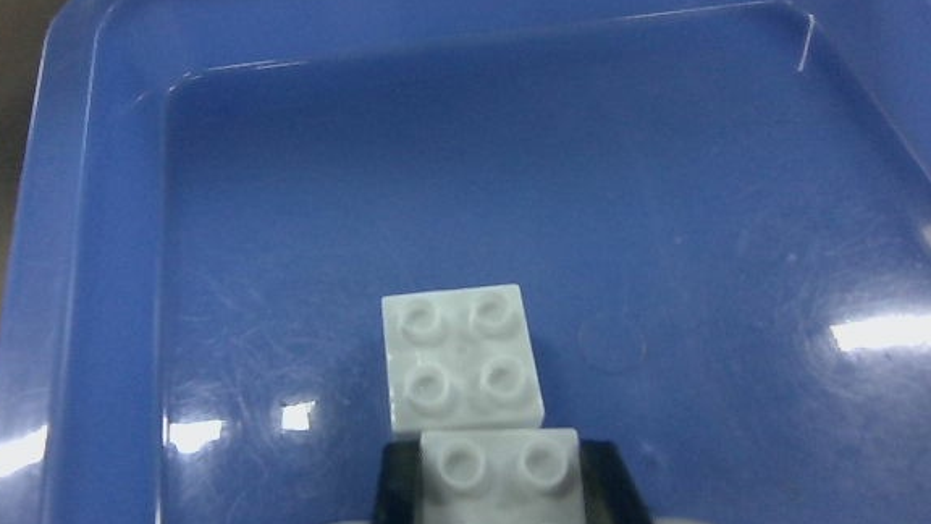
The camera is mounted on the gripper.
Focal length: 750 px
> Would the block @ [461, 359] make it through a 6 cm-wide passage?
Yes
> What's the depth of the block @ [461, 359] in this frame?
Around 16.3 cm
